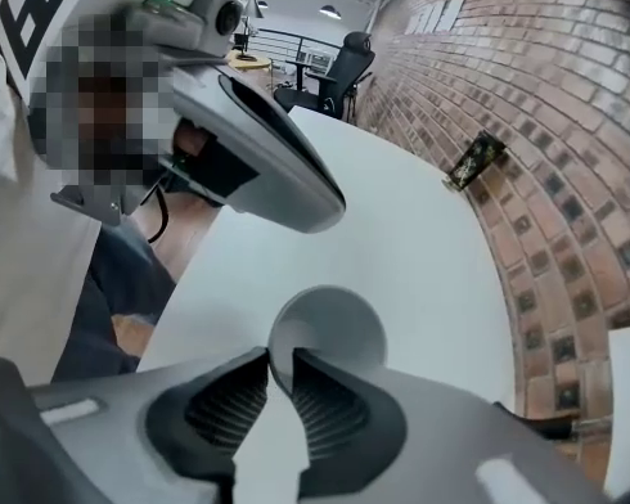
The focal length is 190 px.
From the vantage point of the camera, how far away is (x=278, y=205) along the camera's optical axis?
8.8 cm

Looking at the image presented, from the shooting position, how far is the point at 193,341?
0.16 meters

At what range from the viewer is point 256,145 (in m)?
0.07

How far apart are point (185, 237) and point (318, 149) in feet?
3.25

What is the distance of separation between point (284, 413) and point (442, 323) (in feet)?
0.84

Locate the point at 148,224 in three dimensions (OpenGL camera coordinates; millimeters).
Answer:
(-1032, 179, -940)

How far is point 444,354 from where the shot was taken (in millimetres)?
246

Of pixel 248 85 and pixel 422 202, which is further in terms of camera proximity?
pixel 422 202

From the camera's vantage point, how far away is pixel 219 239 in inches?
8.67

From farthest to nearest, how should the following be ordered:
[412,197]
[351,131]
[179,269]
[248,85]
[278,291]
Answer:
1. [179,269]
2. [351,131]
3. [412,197]
4. [278,291]
5. [248,85]

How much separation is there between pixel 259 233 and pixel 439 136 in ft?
3.20

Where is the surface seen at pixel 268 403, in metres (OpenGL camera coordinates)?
(-0.039, -0.144, -0.153)

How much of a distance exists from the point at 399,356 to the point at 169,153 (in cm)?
28.8

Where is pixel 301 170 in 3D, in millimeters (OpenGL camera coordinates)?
(-5, 35, -81)

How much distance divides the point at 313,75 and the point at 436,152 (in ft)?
3.46

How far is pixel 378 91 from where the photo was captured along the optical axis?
1834mm

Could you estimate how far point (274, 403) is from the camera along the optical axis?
155 millimetres

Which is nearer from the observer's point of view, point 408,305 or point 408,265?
point 408,305

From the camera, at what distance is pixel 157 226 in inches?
37.47

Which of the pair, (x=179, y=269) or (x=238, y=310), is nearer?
(x=238, y=310)

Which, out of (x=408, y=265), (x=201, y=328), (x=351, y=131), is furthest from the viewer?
(x=351, y=131)

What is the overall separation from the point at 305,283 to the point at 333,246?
0.241 ft

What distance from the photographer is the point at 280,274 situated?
22.6cm
